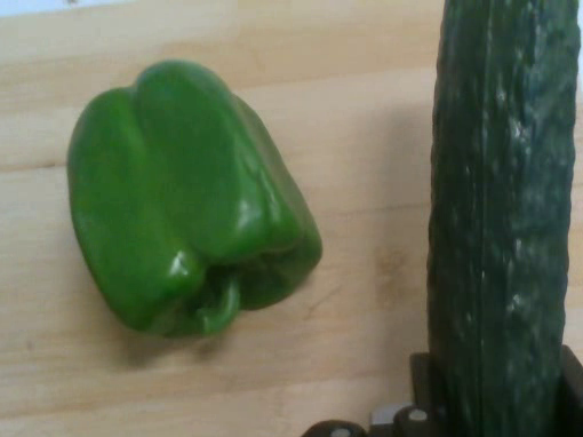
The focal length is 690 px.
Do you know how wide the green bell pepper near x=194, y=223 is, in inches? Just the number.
2.7
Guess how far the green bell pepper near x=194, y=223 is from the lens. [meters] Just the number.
0.205
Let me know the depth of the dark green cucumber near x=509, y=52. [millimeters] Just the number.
152
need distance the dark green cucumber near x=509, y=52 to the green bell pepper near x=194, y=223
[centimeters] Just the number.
10.3
